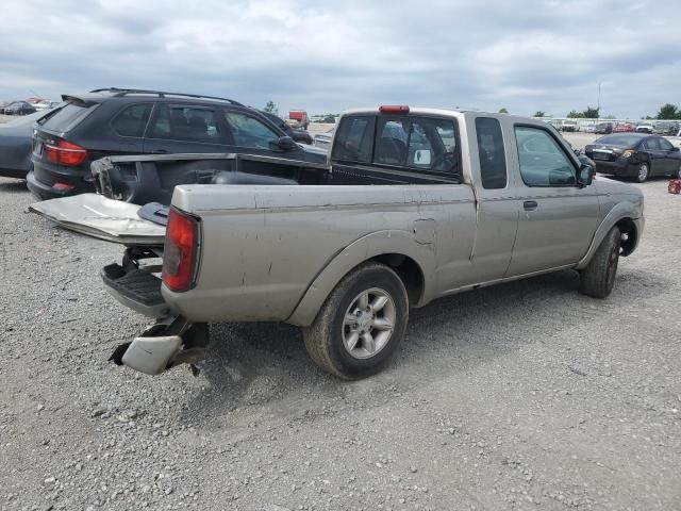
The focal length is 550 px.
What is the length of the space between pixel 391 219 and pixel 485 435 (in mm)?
1376

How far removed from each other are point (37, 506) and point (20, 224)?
19.8 feet

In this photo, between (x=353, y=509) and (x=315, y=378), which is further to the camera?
(x=315, y=378)

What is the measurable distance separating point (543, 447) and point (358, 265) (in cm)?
145

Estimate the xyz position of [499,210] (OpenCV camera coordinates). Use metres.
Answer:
(1.19, -0.34, 4.15)

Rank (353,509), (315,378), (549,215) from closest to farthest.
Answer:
1. (353,509)
2. (315,378)
3. (549,215)

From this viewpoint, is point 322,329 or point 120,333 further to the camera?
point 120,333

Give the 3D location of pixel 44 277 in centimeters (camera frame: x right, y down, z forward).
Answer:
(-283, 21, 530)

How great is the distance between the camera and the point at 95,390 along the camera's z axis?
3.35 metres

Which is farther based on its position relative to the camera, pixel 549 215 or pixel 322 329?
pixel 549 215

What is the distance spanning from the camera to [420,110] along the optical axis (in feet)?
14.3

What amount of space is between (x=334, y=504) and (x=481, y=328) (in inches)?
96.3

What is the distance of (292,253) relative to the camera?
3031 millimetres

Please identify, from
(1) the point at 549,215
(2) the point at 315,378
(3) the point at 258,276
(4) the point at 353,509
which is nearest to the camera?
(4) the point at 353,509

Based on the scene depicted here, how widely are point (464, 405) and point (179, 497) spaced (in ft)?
5.64

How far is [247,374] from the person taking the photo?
3.62 m

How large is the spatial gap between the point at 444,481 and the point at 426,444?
0.29 meters

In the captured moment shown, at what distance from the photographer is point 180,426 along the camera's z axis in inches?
120

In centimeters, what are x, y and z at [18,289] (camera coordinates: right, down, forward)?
(-286, 30, 493)

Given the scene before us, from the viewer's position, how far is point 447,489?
2629mm

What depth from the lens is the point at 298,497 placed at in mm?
2541

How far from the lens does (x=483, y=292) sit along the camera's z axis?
5520 mm

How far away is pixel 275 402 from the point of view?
3316 millimetres
